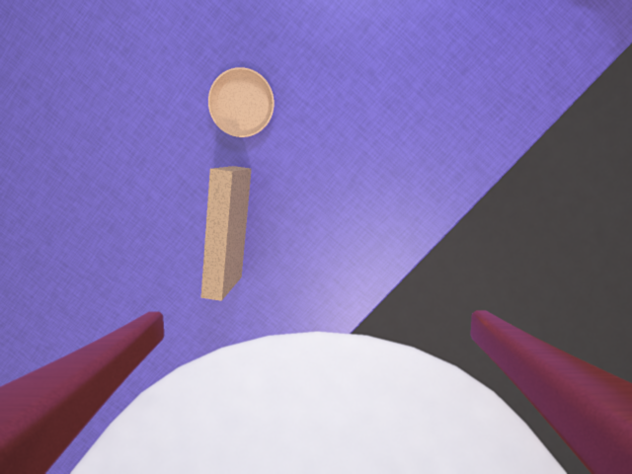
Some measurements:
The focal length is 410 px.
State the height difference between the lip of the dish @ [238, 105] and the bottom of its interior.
1 cm
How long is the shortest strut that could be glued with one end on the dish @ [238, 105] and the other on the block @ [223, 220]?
3 cm
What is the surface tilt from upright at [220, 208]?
90°
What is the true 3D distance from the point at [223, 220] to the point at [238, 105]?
15 cm
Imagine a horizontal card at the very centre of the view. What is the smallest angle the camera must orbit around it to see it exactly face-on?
12°
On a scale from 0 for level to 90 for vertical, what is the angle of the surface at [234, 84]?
1°
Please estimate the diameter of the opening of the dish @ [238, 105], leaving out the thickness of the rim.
7 cm
